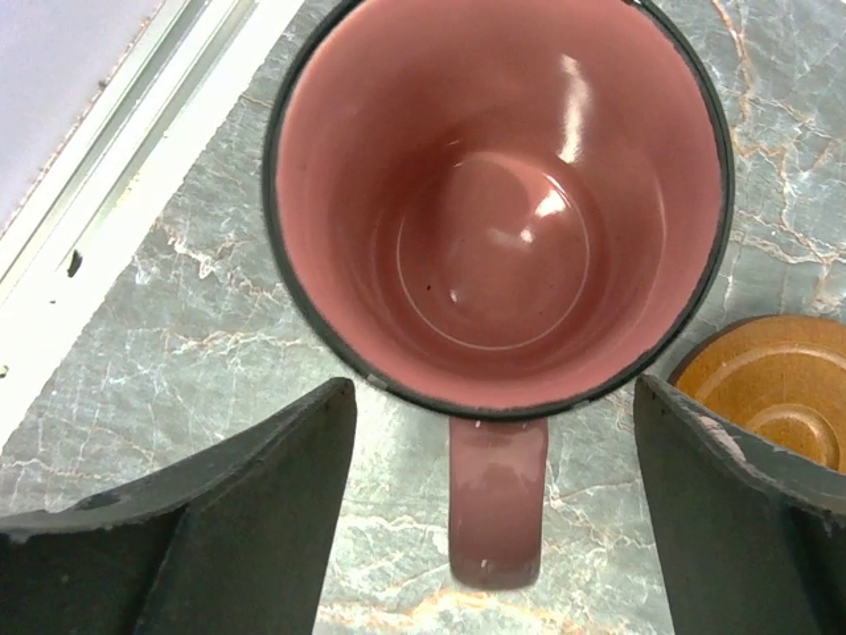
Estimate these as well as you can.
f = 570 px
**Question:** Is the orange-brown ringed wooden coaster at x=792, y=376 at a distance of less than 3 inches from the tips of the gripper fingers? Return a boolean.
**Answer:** false

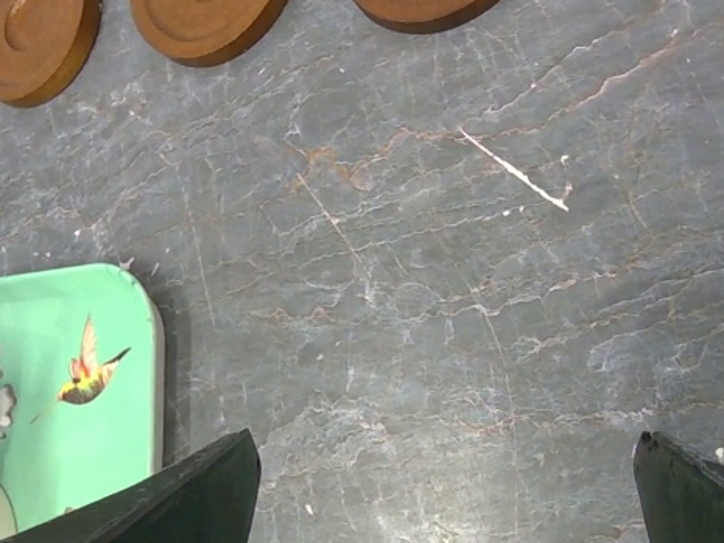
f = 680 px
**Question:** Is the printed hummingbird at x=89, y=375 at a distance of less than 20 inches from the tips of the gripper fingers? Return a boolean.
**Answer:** true

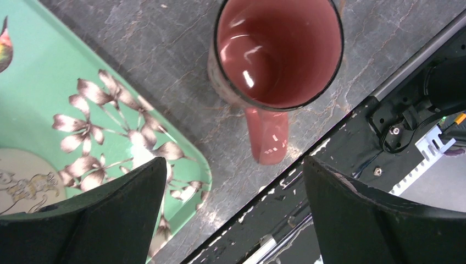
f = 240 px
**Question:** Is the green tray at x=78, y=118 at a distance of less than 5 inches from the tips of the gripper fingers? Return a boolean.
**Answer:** false

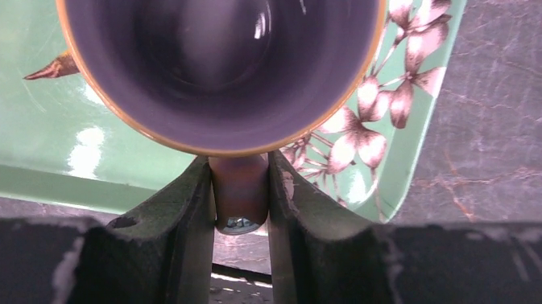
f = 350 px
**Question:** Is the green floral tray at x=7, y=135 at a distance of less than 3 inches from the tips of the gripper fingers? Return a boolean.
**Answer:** false

